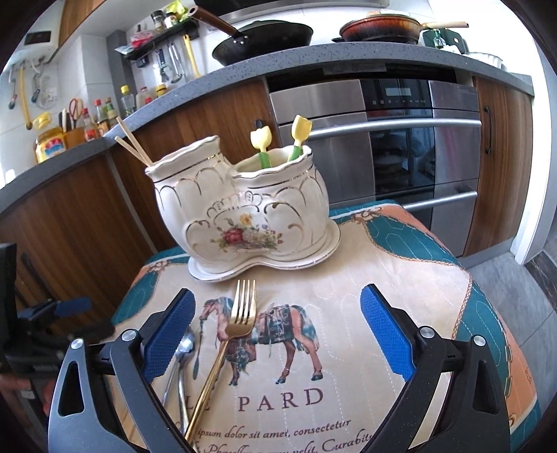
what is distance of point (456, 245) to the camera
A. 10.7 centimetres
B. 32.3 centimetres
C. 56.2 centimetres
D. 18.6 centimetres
C

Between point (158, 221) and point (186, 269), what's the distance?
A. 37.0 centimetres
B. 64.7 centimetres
A

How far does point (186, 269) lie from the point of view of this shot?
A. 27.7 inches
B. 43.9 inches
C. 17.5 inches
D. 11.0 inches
D

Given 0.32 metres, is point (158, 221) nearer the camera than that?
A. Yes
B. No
B

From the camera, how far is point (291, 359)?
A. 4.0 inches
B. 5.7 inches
B

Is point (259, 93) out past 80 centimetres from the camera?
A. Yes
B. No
B

